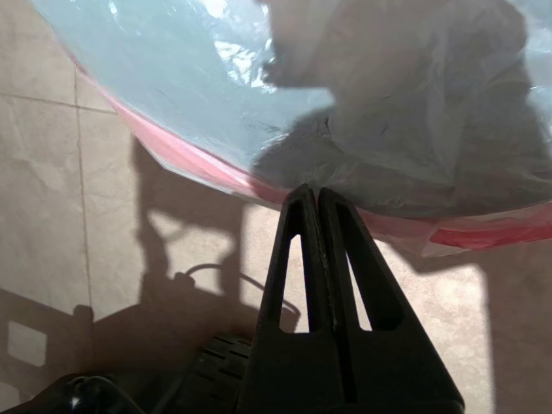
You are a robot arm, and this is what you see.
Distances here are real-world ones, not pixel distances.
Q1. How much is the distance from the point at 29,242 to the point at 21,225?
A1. Approximately 2.4 centimeters.

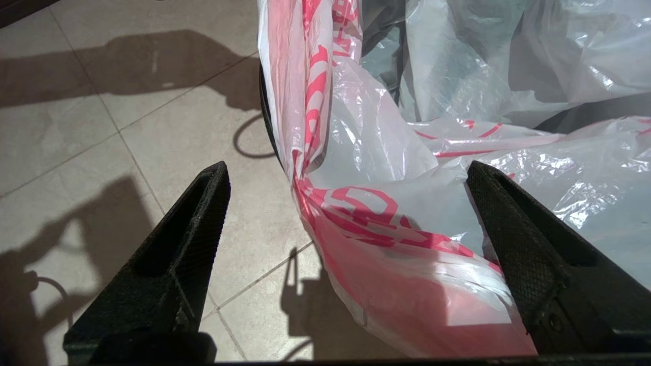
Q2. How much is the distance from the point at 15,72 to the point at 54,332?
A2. Approximately 41.9 centimeters.

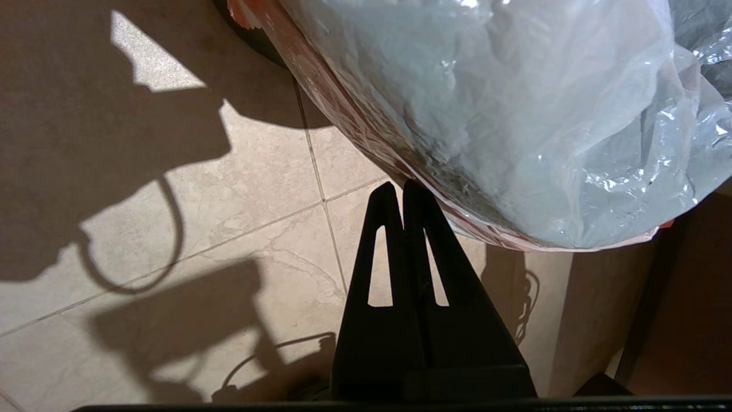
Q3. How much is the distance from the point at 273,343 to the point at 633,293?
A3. Approximately 101.0 centimeters.

